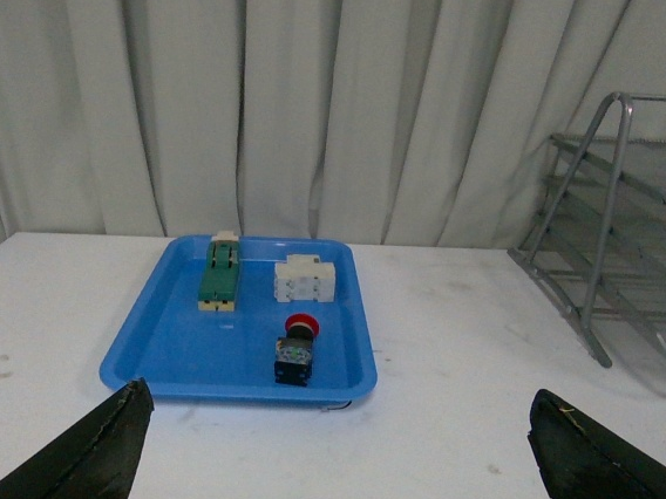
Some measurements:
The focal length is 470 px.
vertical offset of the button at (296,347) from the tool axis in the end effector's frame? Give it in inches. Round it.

The gripper's vertical error to the button at (296,347), expressed in its own frame, is 9 inches down.

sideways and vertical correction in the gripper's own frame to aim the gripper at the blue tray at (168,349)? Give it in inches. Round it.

It's 6 inches to the left and 10 inches down.

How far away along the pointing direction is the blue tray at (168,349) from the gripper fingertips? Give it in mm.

336 millimetres forward.

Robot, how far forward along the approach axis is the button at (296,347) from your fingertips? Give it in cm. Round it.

About 30 centimetres along the axis.

